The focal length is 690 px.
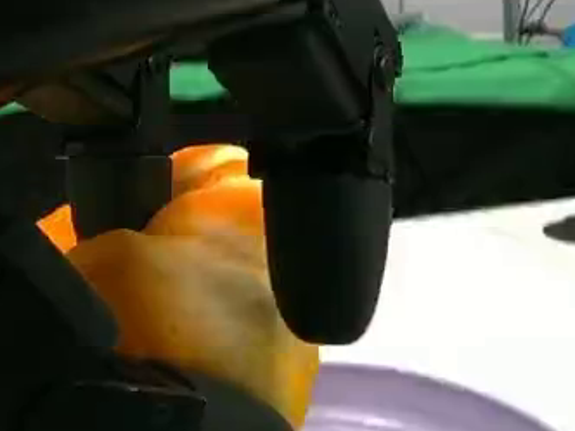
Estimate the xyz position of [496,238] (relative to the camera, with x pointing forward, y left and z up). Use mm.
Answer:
(515, -158, -17)

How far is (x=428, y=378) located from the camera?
0.269 m

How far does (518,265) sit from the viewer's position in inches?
18.21

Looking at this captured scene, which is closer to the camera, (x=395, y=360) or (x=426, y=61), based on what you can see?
(x=395, y=360)

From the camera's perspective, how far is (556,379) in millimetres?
322

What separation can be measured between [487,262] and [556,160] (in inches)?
16.43

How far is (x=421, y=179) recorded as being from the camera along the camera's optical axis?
800 mm

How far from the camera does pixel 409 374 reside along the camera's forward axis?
0.272 m

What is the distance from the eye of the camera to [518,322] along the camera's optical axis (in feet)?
1.244

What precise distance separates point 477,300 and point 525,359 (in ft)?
0.237

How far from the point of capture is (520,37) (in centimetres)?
139.1

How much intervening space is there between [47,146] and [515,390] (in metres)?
0.528

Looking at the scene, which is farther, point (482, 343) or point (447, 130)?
point (447, 130)

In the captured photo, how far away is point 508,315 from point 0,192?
51.2cm

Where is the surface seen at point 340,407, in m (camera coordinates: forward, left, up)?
(0.277, -0.021, -0.077)

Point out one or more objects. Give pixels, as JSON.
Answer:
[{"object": "roll", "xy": [196, 283]}]

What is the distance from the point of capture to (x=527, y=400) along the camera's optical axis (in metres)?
0.305
